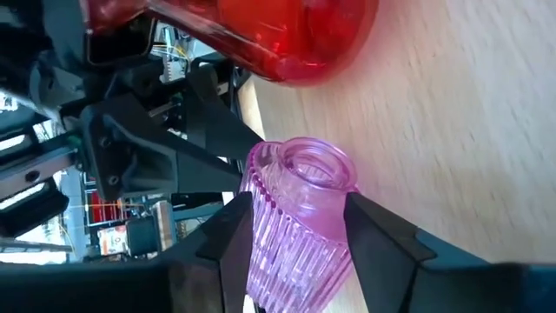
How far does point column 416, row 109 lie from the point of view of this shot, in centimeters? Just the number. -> 9.6
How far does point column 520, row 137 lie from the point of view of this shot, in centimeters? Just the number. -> 7.2
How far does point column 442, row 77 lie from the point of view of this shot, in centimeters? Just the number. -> 8.8
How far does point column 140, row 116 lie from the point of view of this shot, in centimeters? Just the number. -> 15.1
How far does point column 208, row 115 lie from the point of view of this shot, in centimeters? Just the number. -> 18.1
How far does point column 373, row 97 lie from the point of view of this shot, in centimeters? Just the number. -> 11.1
